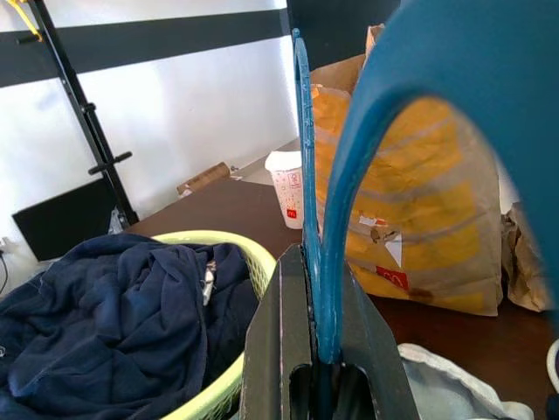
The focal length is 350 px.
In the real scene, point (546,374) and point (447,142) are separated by 22 centimeters, point to point.
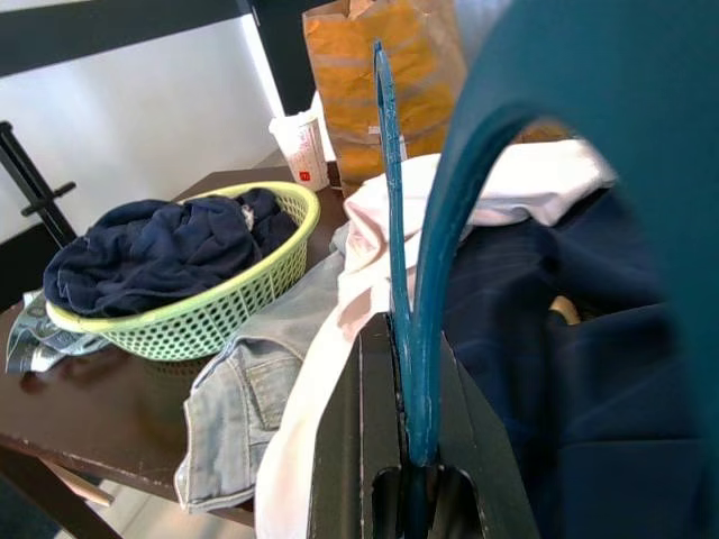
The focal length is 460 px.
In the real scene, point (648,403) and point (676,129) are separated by 14 centimeters, point to point.
